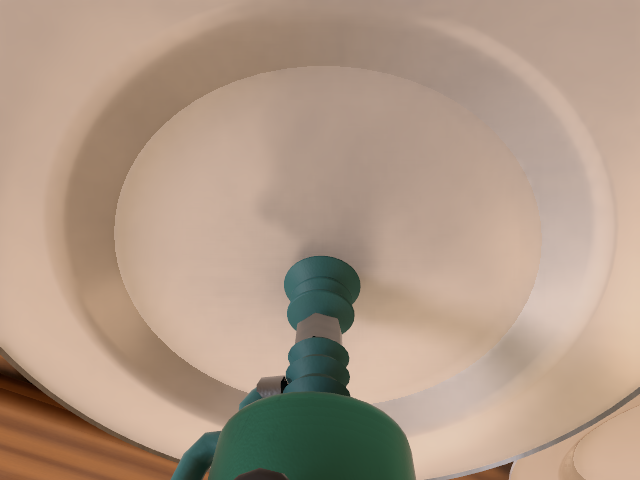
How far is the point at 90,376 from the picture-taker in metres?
0.135

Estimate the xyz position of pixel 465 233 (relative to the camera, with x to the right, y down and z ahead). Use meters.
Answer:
(0.042, -0.002, 0.108)

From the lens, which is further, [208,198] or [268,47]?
[208,198]

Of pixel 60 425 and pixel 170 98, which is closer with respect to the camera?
pixel 170 98

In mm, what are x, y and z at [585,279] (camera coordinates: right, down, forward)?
(75, 11, 106)

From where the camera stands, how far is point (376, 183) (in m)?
0.101

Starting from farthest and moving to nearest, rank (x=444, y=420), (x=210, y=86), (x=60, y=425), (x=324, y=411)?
(x=60, y=425)
(x=444, y=420)
(x=210, y=86)
(x=324, y=411)

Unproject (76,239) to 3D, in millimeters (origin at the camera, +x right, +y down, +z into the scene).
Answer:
(-70, 0, 107)

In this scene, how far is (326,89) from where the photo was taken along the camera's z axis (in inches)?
3.45

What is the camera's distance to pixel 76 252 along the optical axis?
109mm

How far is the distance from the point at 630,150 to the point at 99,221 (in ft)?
0.442

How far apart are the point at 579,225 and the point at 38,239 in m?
0.146

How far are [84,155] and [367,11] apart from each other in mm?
73

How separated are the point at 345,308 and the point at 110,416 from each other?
0.362ft

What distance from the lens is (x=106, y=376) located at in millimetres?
135

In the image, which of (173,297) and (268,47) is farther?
(173,297)

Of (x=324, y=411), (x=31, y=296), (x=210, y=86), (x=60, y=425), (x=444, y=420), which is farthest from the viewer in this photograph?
(x=60, y=425)

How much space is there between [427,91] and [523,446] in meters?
0.142

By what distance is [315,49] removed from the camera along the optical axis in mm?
80

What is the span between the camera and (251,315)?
0.427 ft

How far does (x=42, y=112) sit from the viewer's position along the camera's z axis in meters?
0.082

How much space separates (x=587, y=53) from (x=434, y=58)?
1.12 inches

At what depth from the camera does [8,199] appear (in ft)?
0.311
